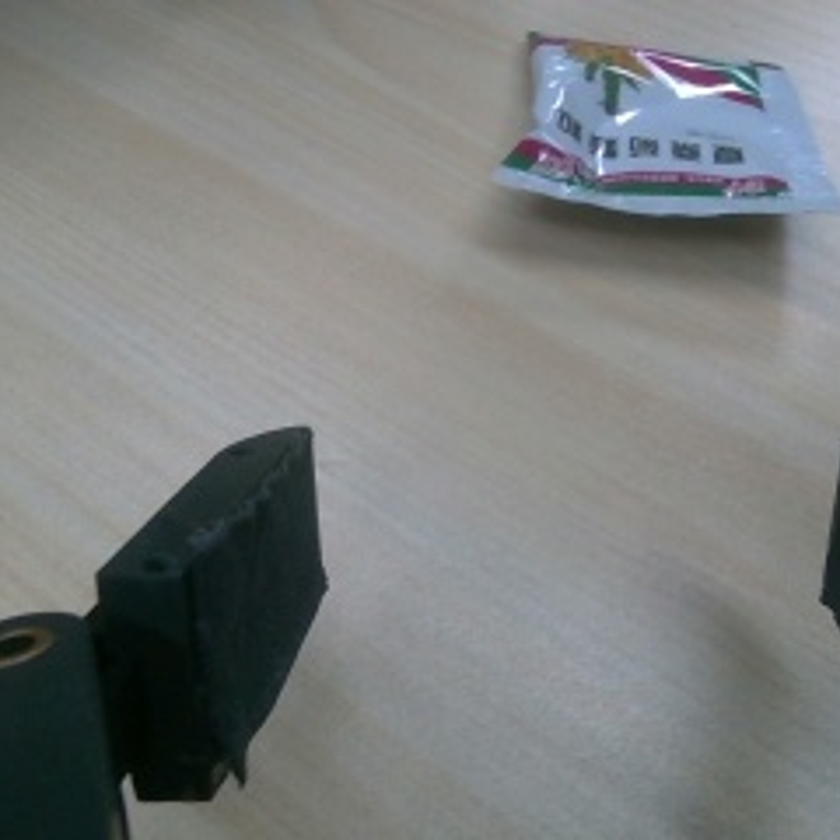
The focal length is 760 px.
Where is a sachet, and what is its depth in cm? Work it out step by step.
Pixel: (663, 124)
Edge pixels: (533, 116), (821, 153)
Apparent size = √((821 − 533)² + (153 − 116)²) = 290 px
True size ≈ 6.7 cm
Depth = focal length × true size ÷ apparent size = 760 × 6.7 ÷ 290 = 17.6 cm
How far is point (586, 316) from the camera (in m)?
0.153
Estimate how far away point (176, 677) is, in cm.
6.4
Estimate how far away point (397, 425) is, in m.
0.136
